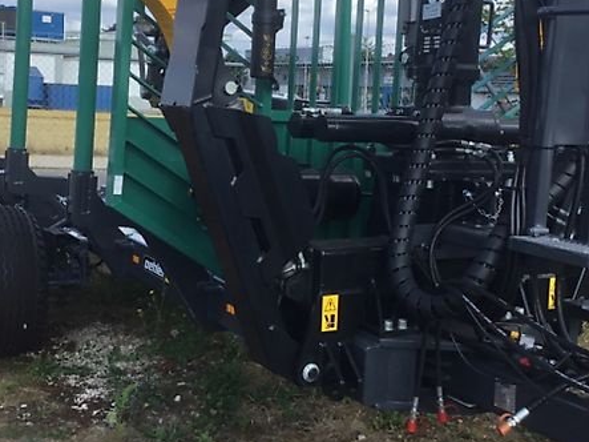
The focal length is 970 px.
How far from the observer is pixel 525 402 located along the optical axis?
3.18m

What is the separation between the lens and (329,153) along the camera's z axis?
176 inches

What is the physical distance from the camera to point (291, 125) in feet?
14.2

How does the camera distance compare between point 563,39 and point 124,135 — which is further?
point 124,135

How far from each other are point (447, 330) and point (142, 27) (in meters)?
2.15

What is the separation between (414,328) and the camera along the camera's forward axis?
3704mm

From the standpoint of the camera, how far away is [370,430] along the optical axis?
16.3 ft

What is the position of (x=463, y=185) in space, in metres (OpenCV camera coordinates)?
(0.70, -0.15, 4.04)

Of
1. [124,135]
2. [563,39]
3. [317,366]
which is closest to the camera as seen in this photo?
[563,39]

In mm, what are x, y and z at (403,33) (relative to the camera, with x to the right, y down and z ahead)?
(489, -839, 4362)

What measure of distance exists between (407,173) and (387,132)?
0.59 metres

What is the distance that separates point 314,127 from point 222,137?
2.21ft

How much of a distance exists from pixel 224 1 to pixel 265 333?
124 cm

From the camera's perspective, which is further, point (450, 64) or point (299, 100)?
point (299, 100)

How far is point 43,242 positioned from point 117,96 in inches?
69.2

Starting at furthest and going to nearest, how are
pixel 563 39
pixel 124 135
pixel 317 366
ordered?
pixel 124 135
pixel 317 366
pixel 563 39

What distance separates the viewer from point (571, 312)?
11.9 feet

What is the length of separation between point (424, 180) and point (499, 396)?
819mm

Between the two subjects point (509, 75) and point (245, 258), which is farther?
point (509, 75)

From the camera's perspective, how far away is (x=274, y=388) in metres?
5.44

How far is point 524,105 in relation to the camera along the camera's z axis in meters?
3.27

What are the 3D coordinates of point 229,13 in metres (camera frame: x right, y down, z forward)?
(-0.29, -0.91, 4.27)

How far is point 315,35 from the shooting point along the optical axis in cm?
489
